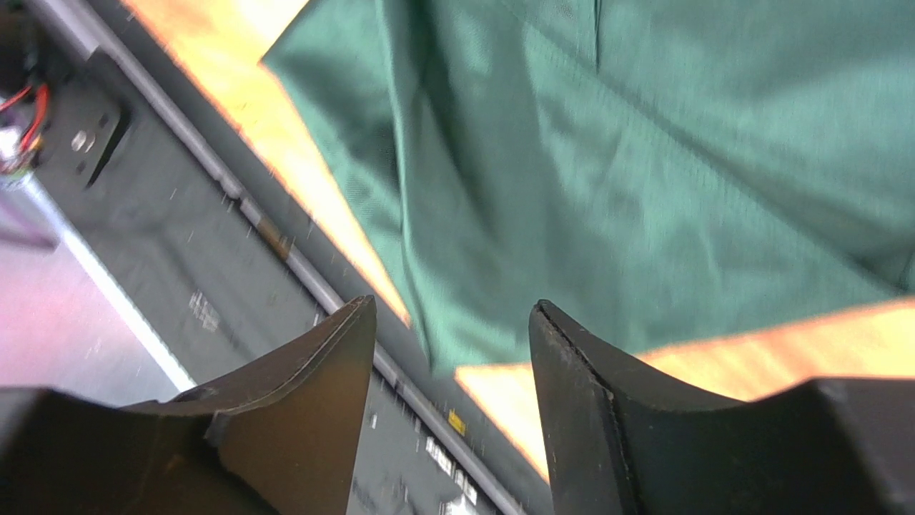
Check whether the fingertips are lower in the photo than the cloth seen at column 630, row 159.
Yes.

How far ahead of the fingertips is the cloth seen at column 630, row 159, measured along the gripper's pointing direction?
0.074m.

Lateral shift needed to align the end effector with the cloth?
About 0.077m right.

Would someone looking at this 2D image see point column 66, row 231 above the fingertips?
Yes.

